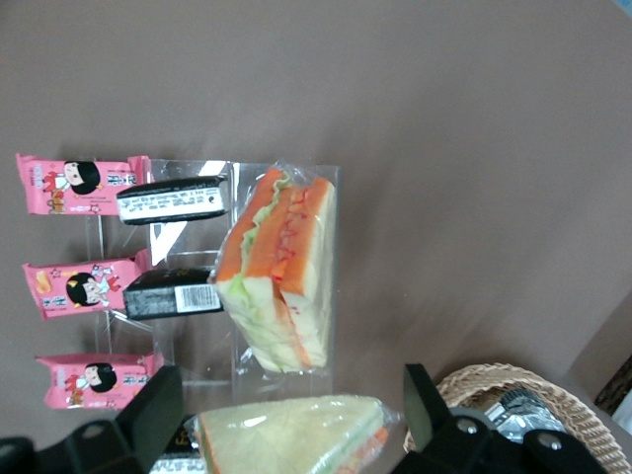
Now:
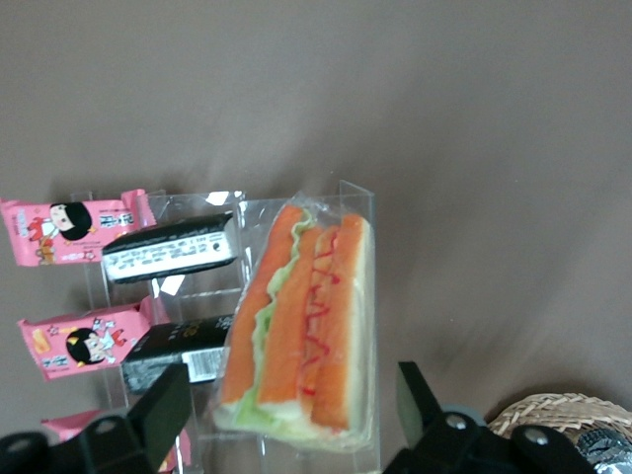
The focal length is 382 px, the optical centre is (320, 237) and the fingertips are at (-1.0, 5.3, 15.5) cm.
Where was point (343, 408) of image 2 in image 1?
[301, 281]
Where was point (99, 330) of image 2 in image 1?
[97, 275]
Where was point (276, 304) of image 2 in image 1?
[259, 229]
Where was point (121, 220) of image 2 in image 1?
[126, 180]
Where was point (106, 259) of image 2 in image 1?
[119, 202]
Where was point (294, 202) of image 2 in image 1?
[277, 166]
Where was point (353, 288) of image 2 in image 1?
[316, 221]
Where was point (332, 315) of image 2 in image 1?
[299, 235]
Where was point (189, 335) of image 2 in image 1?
[181, 274]
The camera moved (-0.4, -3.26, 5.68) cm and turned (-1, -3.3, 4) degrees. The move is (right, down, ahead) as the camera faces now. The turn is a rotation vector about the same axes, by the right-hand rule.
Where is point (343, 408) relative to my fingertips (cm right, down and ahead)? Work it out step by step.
Same point in image 1: (301, 281)
Lens distortion: small
With the camera's turn undone = (301, 281) rotated by (1, 3.3, -4) degrees = (326, 275)
Disparity in y = 275 − 408 = -133 px
Pixels from centre = 275 − 237 = 38 px
Depth = (focal length × move down − pixels from centre × move ahead) ÷ disparity = (382 × (-3.26) − 38 × 5.68) ÷ (-133) = (-1245.32 − 215.84) ÷ (-133) = -1461.16 ÷ (-133) = 11.0 cm
Right of the camera = (x − centre x) × depth ÷ focal length = (343 − 320) × 11.0 ÷ 382 = 0.7 cm
Down from the camera = (y − centre y) × depth ÷ focal length = (408 − 237) × 11.0 ÷ 382 = 4.9 cm
Offset = (right, down, depth) − fingertips = (0.7, 4.9, 11.0) − (-1.0, 5.3, 15.5) = (1.7, -0.4, -4.5) cm
If I closed now, would that point be between the fingertips? maybe
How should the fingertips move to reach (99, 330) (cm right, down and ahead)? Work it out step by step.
Same point in image 1: (97, 275)
Lens distortion: small
With the camera's turn undone = (97, 275) rotated by (1, 3.3, -4) degrees = (129, 281)
Disparity in y = 281 − 330 = -49 px
Pixels from centre = 281 − 237 = 44 px
Depth = (focal length × move down − pixels from centre × move ahead) ÷ disparity = (382 × (-3.26) − 44 × 5.68) ÷ (-49) = (-1245.32 − 249.92) ÷ (-49) = -1495.24 ÷ (-49) = 30.5 cm
Right of the camera ≈ -17.8 cm
Down from the camera ≈ 7.5 cm
Offset = (right, down, depth) − fingertips = (-17.8, 7.5, 30.5) − (-1.0, 5.3, 15.5) = (-16.8, 2.2, 15.0) cm
If I closed now, would that point be between the fingertips? no
